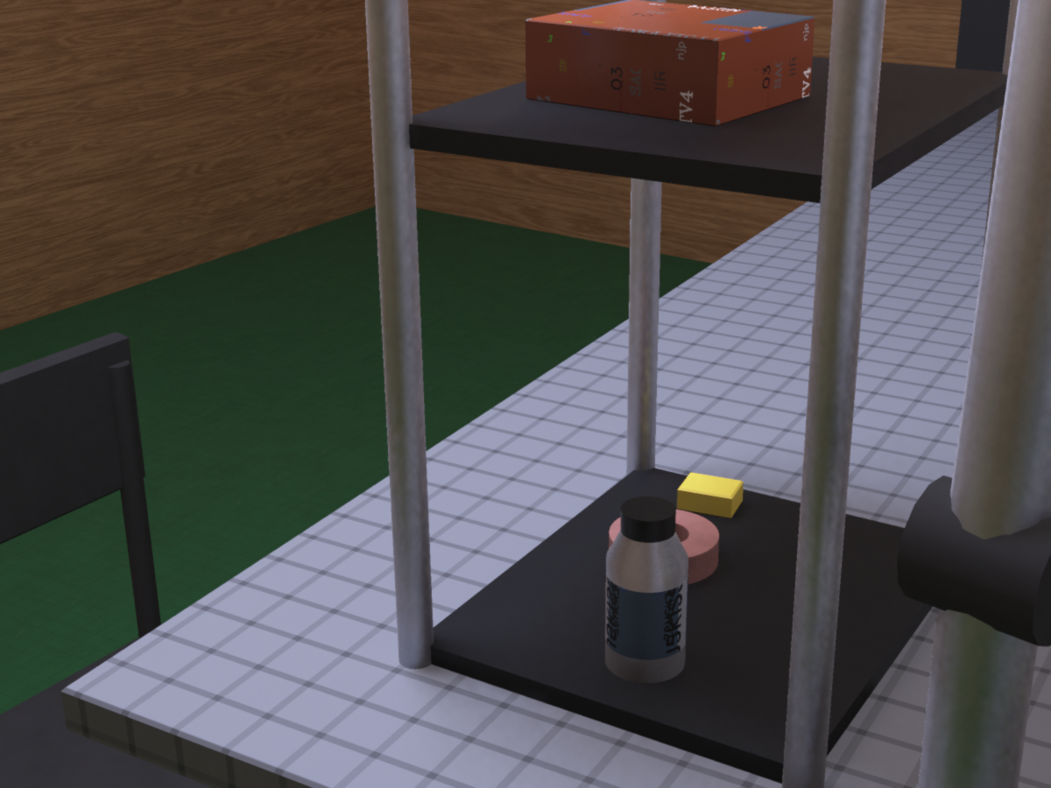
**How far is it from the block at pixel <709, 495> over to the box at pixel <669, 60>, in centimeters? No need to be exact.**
36

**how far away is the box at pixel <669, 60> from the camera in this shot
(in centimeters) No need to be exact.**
73

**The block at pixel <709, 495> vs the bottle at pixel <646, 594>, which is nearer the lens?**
bottle

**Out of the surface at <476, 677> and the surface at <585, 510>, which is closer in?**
surface at <476, 677>

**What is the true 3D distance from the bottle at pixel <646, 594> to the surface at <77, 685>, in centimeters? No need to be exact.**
33

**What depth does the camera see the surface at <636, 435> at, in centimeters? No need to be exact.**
107

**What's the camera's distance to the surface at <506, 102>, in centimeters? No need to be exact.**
79

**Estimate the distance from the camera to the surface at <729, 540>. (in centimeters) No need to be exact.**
98

